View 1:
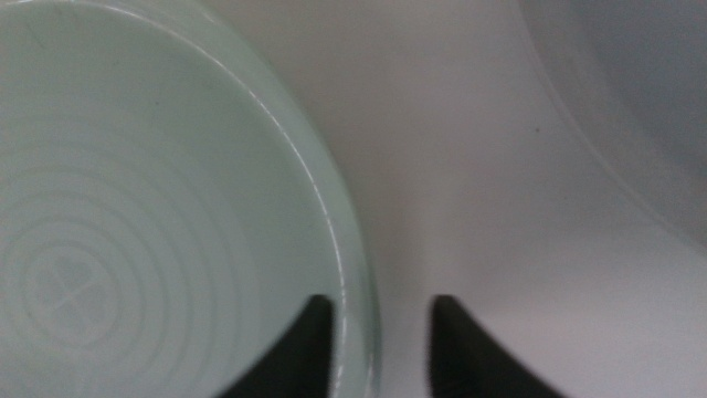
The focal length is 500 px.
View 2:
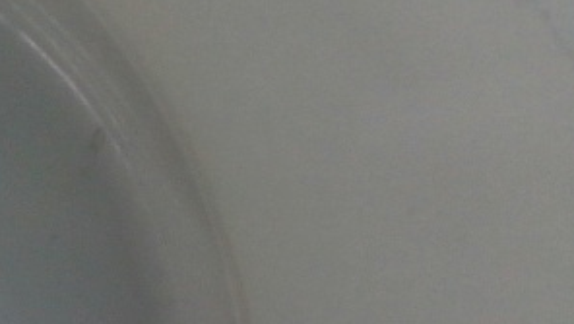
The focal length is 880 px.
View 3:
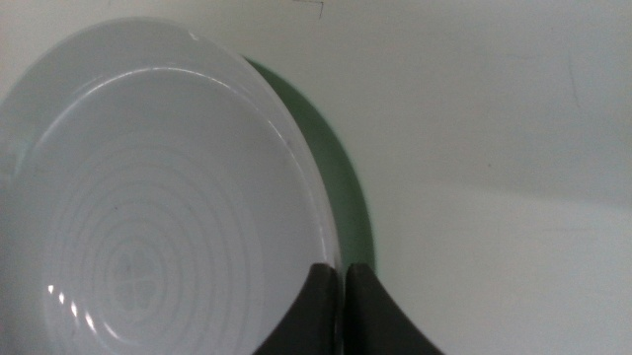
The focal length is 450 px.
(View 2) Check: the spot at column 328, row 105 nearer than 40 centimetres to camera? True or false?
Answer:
True.
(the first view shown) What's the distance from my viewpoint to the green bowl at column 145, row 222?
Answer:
Approx. 14.5 centimetres.
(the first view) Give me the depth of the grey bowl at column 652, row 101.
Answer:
Approx. 12.1 centimetres.
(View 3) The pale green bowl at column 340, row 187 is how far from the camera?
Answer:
Approx. 18.2 centimetres.
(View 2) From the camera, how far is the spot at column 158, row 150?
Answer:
Approx. 14.7 centimetres.
